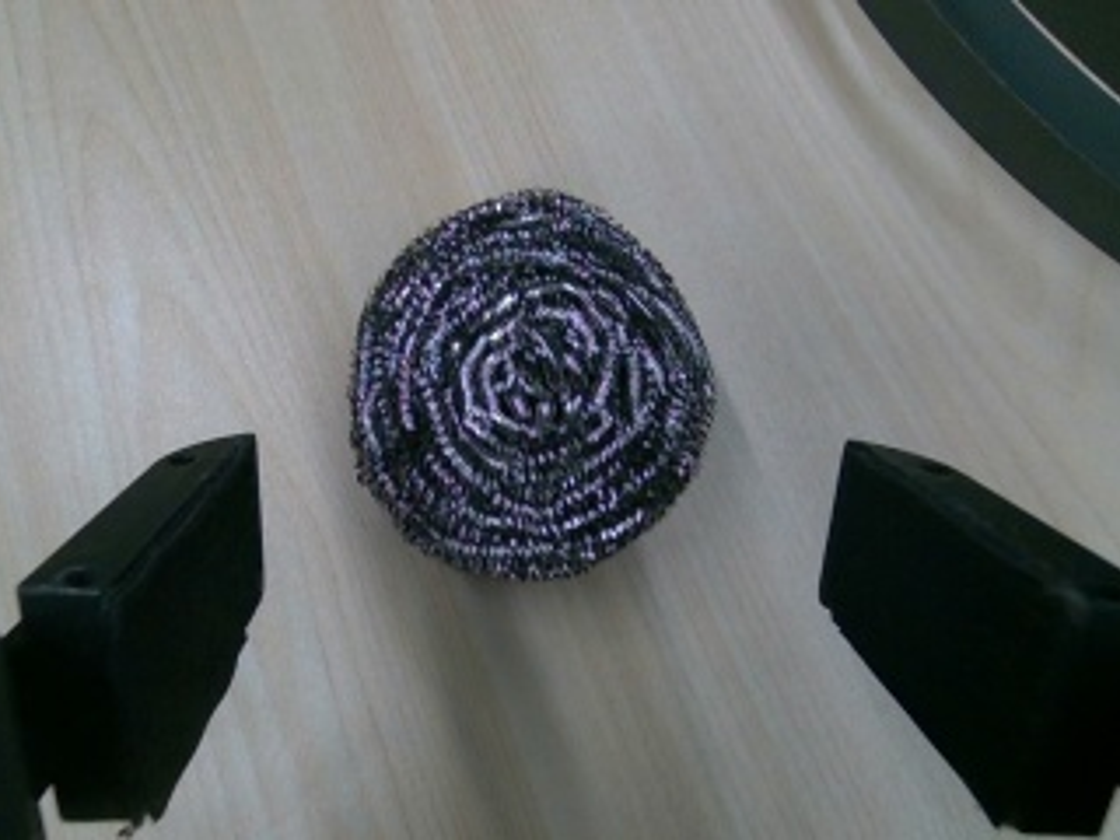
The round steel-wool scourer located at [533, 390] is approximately 2.3 in in width.
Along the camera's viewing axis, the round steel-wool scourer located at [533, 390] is 4.5 in out.
